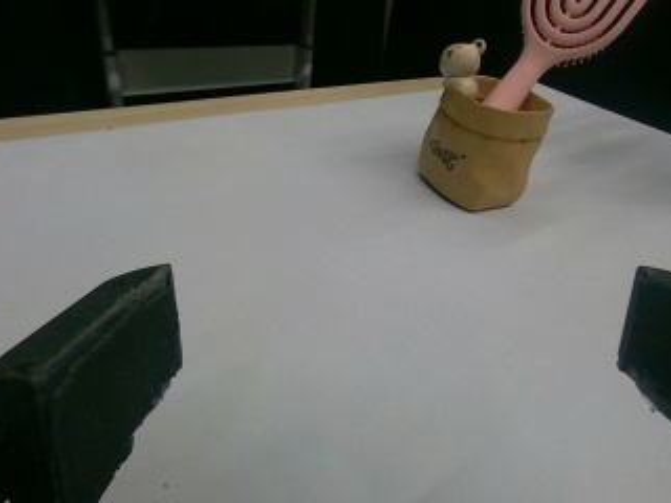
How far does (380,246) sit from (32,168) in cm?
23.4

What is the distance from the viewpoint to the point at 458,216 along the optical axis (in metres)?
0.323

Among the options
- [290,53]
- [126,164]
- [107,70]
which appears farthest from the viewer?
[290,53]

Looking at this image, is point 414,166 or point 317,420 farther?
point 414,166

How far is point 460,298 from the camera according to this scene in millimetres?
252

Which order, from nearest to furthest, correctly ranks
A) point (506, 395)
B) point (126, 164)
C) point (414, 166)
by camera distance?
point (506, 395) → point (126, 164) → point (414, 166)

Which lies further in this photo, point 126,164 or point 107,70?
point 107,70

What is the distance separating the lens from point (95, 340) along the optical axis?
2.50 inches

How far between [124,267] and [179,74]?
1664 millimetres

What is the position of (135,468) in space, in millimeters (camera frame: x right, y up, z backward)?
(-69, -75, -161)

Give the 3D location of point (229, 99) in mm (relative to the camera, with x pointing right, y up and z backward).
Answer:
(-116, 168, -509)

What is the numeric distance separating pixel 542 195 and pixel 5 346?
36.4 cm

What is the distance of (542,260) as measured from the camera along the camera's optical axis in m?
0.292

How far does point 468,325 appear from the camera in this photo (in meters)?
0.236

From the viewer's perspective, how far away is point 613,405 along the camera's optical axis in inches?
8.04

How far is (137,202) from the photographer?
291mm

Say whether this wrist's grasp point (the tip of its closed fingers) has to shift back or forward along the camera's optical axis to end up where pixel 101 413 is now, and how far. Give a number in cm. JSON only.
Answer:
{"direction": "back", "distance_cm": 4.8}

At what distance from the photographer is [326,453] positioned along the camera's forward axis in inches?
6.79

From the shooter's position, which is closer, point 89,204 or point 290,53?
point 89,204

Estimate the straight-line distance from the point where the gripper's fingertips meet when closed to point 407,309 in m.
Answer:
0.133

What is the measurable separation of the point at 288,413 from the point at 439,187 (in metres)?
0.212

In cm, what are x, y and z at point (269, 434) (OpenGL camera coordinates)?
(-2.5, -7.1, -17.6)

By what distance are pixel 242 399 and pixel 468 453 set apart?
0.307 feet

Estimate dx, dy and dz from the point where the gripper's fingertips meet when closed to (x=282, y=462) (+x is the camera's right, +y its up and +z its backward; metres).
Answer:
(-0.035, -0.070, -0.055)

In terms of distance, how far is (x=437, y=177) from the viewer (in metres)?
0.335

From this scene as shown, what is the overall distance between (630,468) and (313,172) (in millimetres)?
265

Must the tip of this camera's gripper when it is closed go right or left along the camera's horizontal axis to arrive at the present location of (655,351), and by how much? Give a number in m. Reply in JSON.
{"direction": "right", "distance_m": 0.040}
